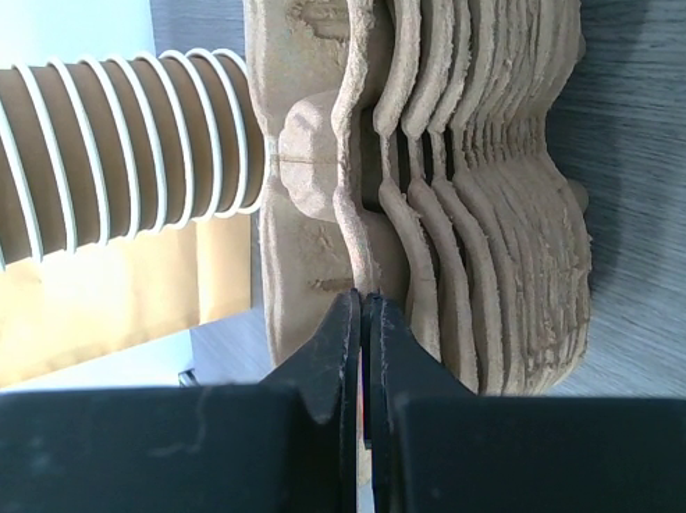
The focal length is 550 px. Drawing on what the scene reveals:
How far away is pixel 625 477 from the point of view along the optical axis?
31mm

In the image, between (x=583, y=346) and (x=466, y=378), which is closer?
(x=466, y=378)

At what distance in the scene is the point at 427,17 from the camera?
0.143 metres

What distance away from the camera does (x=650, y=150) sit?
203mm

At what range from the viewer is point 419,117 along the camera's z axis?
6.08 inches

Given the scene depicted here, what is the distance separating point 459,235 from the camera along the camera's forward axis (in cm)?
16.5

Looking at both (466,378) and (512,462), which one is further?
(466,378)

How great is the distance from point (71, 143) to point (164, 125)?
0.038 metres

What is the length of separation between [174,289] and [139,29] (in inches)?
14.50

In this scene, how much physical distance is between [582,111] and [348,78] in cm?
13.0

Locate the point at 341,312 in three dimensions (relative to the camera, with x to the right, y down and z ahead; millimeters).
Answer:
(0, 13, 125)

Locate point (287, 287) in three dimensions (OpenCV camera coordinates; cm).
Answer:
(-2.3, 1.2, 22.7)

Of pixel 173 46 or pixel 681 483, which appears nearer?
pixel 681 483

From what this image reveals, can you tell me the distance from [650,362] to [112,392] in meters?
0.242

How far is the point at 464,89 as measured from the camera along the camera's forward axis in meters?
0.157

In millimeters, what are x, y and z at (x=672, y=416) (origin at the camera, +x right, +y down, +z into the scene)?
(21, 10, 33)

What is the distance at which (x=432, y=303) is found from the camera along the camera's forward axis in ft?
0.509

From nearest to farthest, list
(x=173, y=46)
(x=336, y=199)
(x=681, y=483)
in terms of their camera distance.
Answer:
(x=681, y=483) → (x=336, y=199) → (x=173, y=46)

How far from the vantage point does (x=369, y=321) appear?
0.397 ft

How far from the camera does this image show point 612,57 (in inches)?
8.09

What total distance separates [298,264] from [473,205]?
0.085 metres

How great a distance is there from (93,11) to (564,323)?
67.1 centimetres

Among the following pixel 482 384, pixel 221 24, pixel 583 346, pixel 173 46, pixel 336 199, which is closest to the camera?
pixel 336 199
